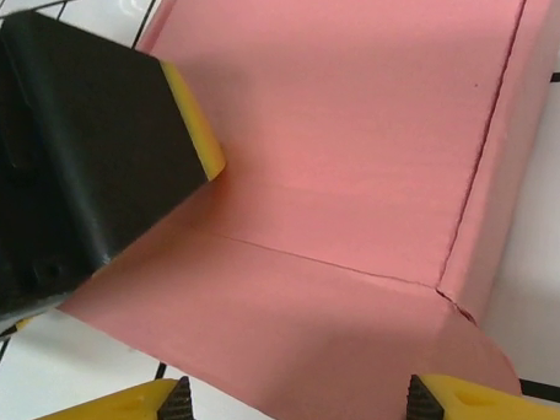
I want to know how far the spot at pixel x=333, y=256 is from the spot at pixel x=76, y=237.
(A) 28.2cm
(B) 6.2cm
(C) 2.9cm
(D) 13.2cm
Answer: B
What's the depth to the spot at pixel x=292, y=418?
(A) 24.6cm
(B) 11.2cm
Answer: B
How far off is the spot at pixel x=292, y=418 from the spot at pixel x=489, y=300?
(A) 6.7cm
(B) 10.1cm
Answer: A
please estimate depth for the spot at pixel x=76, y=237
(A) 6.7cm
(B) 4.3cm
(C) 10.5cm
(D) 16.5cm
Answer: C
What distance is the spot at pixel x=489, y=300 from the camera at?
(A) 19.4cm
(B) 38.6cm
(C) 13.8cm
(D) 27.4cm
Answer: C
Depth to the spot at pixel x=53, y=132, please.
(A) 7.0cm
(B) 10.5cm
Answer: B
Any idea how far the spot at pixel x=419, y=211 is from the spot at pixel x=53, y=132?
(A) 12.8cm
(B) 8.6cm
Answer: B
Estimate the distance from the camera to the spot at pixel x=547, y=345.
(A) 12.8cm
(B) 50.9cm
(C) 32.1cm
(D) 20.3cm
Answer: A
